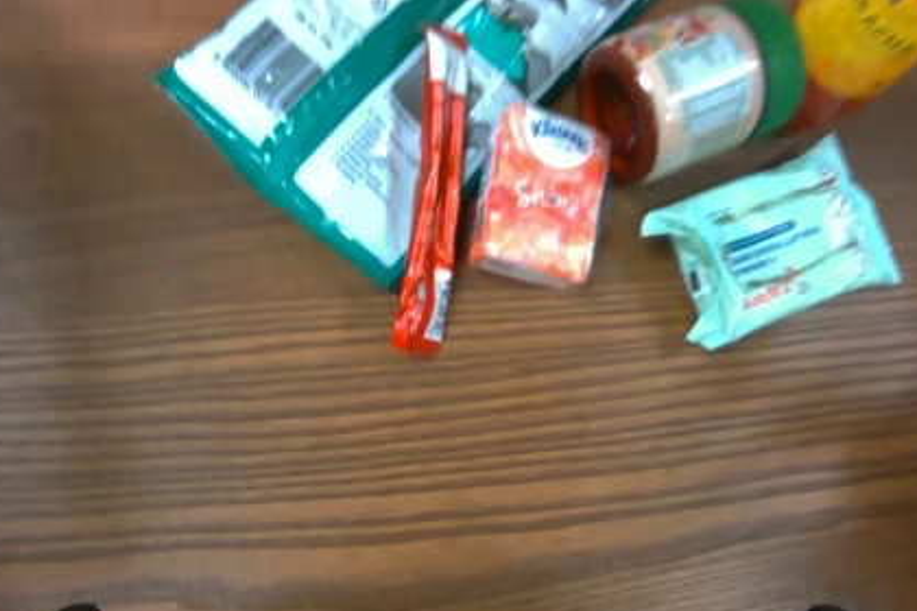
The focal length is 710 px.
Suppose the image were accidentally flipped horizontally. Would the barcode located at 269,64 then show up to the right or left of the green lid?
=> right
Would pulling the barcode to the right bring it closer to the centre of the photo?
=> yes
Pulling the green lid to centre it in the picture: is the leading edge its left or right side?
=> left
If arms enter from the left and right edges of the photo and the nearer arm always does the grasp, should the left arm take the green packet located at 778,238?
=> no
